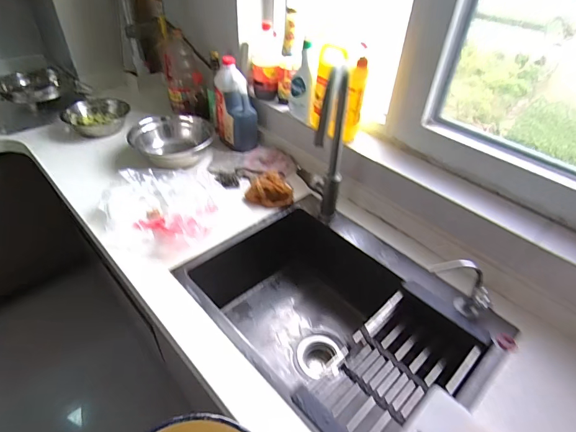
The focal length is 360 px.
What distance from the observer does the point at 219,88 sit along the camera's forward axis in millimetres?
1130

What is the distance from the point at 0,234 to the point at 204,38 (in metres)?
1.133

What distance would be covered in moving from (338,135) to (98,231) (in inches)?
24.50

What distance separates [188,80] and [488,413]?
126.4 centimetres

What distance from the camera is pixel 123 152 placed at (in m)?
1.070

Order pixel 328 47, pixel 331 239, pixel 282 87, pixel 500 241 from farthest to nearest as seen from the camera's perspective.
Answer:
pixel 282 87, pixel 331 239, pixel 328 47, pixel 500 241

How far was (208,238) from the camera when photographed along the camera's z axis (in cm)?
87.0

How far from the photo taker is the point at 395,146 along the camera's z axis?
39.23 inches

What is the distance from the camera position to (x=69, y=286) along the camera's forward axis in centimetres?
166.9

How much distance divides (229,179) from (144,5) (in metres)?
0.909

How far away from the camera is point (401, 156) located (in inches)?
39.25

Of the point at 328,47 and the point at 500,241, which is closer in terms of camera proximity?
the point at 500,241

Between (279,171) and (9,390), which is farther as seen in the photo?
(9,390)

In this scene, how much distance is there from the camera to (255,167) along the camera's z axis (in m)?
1.093

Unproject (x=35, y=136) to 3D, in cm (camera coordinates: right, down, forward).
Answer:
(-89.7, -28.1, 129.9)

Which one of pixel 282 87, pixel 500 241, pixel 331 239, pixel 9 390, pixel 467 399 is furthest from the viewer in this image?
pixel 9 390

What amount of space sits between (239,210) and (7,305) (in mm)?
1248

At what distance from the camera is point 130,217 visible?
91.9cm

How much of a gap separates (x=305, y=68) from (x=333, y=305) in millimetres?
671

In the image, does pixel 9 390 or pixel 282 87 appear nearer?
pixel 282 87

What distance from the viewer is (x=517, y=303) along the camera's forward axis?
787mm

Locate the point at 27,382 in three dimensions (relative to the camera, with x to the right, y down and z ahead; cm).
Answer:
(-102.8, 65.6, 143.2)

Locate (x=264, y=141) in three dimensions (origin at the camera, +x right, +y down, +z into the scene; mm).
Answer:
(-79, -254, 1236)
